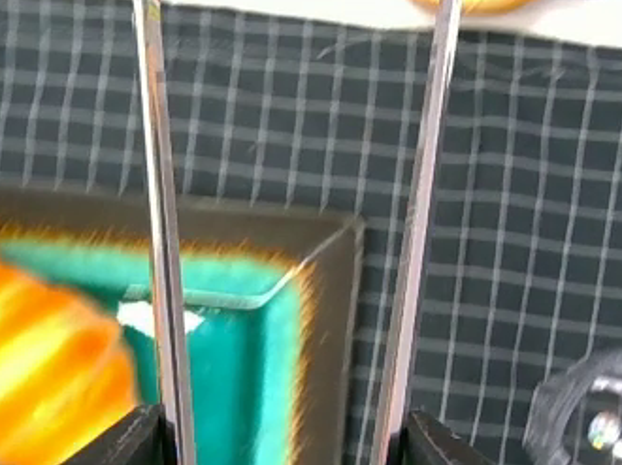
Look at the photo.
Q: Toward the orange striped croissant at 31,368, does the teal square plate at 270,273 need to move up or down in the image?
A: Down
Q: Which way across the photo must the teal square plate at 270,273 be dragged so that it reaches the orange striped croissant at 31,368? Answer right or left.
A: Left
